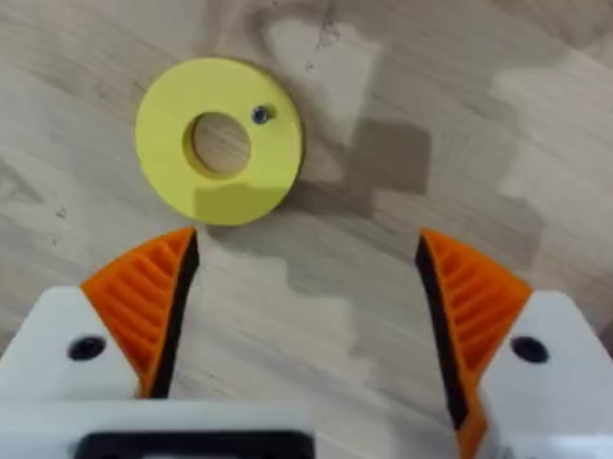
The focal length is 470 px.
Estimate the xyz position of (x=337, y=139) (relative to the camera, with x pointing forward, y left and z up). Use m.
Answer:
(0.260, -0.017, 0.050)

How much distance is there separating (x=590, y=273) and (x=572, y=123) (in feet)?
0.300

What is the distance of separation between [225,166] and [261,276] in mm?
74

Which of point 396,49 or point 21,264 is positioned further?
point 21,264

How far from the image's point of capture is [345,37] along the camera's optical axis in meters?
0.240

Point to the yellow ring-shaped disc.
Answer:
[221, 140]

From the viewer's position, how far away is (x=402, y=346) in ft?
1.005

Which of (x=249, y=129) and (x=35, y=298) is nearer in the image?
(x=249, y=129)

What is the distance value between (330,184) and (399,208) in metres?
0.042

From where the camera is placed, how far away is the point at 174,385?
33.4cm

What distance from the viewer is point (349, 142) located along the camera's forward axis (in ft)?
0.853

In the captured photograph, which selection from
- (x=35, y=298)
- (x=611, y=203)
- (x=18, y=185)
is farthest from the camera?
(x=35, y=298)

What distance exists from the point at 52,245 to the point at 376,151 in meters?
0.214

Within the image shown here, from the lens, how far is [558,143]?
0.252 m

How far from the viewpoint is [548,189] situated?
26.2 cm

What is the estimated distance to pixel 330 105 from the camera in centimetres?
25.4

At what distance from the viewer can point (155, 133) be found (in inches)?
9.84

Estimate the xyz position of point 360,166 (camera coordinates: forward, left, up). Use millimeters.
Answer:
(264, -31, 36)
